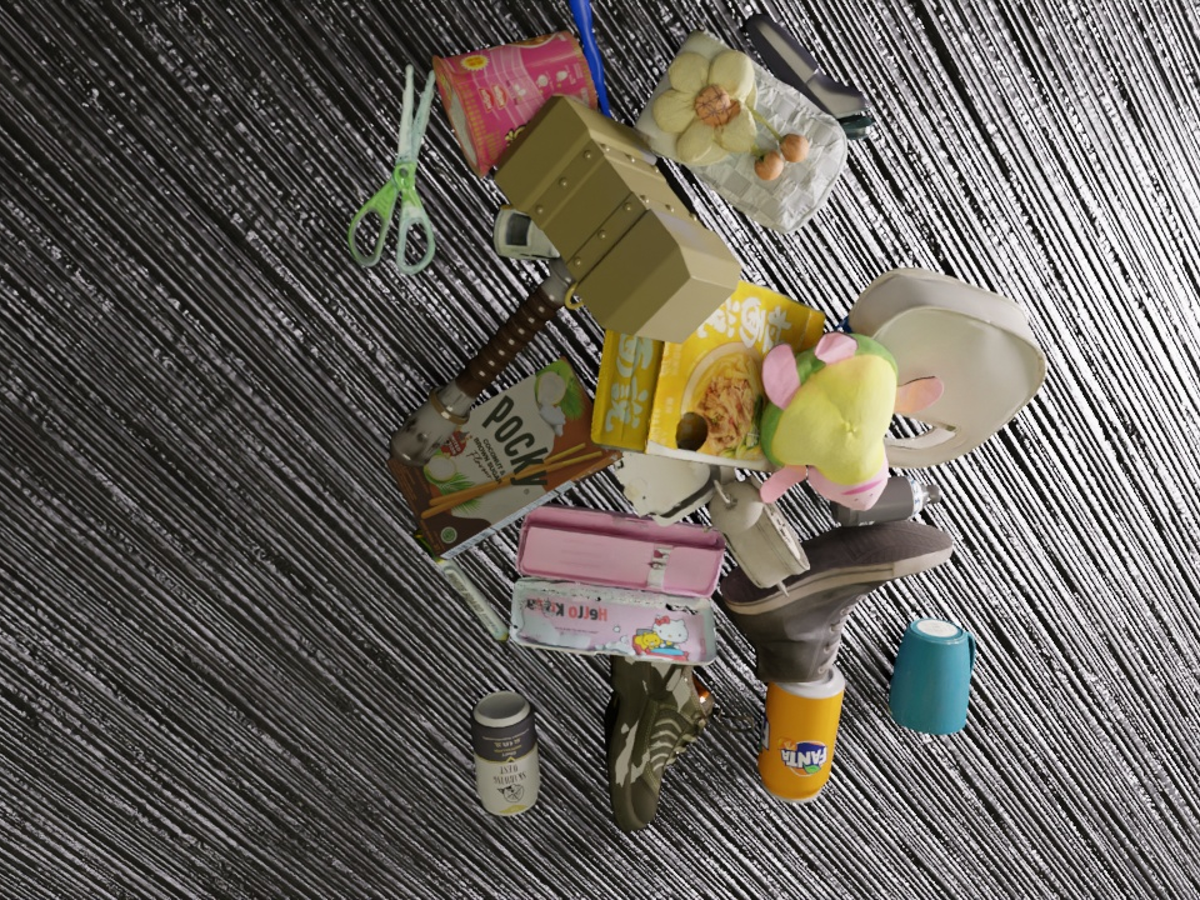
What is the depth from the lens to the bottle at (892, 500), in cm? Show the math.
Edges: (845, 526), (927, 484)
Actual span across the view ≈ 9.3 cm
Span in pixels = sqrt((927 - 845)^2 + (526 - 484)^2) = 92 px
Focal length ≈ 1150 px
Distance from the camera = focal length * actual span / span in pixels = 1150 * 9.3 / 92 = 116.2 cm
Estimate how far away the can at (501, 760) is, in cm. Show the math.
Edges: (499, 691), (512, 815)
Actual span across the view ≈ 12.7 cm
Span in pixels = sqrt((512 - 499)^2 + (815 - 691)^2) = 125 px
Distance from the camera = focal length * actual span / span in pixels = 1150 * 12.7 / 125 = 116.8 cm
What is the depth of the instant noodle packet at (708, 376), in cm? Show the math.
Edges: (594, 440), (822, 314)
Actual span across the view ≈ 23.1 cm
Span in pixels = sqrt((822 - 594)^2 + (440 - 314)^2) = 260 px
Distance from the camera = focal length * actual span / span in pixels = 1150 * 23.1 / 260 = 102.2 cm
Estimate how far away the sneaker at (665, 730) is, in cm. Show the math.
Edges: (658, 662), (641, 829)
Actual span across the view ≈ 17.1 cm
Span in pixels = sqrt((658 - 641)^2 + (829 - 662)^2) = 168 px
Distance from the camera = focal length * actual span / span in pixels = 1150 * 17.1 / 168 = 117.1 cm
